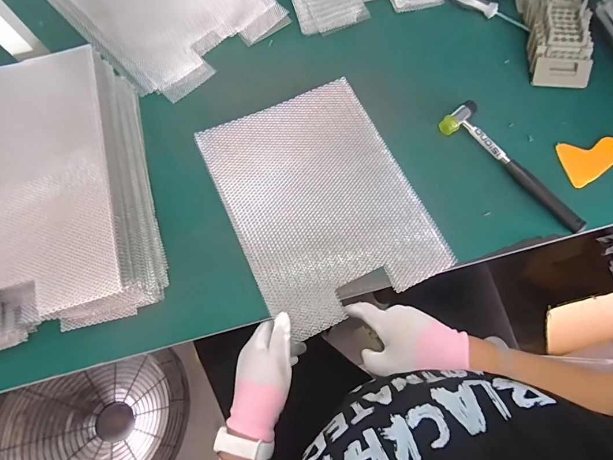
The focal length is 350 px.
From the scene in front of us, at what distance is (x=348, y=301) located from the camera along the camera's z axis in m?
0.465

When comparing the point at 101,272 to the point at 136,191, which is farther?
the point at 136,191

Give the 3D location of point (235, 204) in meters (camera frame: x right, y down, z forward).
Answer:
(-0.097, -0.035, 0.495)

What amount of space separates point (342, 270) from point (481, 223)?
251mm

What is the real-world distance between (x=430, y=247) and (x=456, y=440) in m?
0.256

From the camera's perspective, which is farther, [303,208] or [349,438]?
[303,208]

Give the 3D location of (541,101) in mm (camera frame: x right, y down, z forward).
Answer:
(375, -204, 546)

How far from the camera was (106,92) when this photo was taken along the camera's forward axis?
0.481 metres

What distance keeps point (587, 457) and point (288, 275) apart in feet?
1.105

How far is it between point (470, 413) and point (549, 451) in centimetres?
5.3

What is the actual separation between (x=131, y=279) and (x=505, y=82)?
1.993ft

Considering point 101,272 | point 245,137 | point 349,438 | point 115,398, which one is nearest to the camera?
point 349,438

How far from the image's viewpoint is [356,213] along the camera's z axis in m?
0.501

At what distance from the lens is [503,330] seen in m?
0.588

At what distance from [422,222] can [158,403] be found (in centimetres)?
86.5

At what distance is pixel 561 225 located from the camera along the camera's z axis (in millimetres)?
482

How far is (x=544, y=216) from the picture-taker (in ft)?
1.617

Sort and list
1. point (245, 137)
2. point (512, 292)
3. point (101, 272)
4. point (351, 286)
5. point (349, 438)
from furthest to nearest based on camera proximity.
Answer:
point (512, 292) → point (245, 137) → point (351, 286) → point (101, 272) → point (349, 438)

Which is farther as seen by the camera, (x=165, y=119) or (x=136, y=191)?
(x=165, y=119)

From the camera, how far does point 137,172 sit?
0.499m

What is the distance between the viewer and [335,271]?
1.551ft

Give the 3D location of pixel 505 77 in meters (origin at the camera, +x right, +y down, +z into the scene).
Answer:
(0.320, -0.245, 0.551)

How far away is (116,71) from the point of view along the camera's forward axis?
55.6 cm
